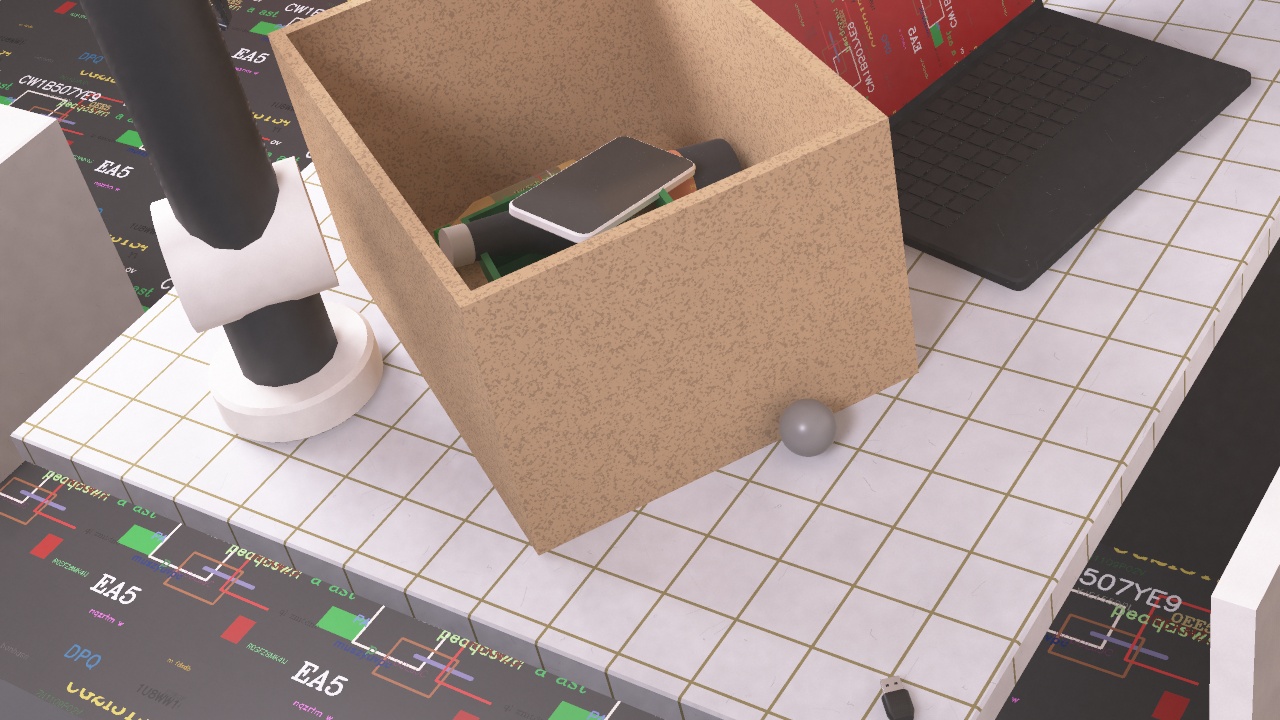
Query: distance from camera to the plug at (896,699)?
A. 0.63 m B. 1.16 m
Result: B
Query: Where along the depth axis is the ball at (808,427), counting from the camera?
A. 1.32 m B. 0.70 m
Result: A
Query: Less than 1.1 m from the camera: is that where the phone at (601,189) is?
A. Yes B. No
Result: B
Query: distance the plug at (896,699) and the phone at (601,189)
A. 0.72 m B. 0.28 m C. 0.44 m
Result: C
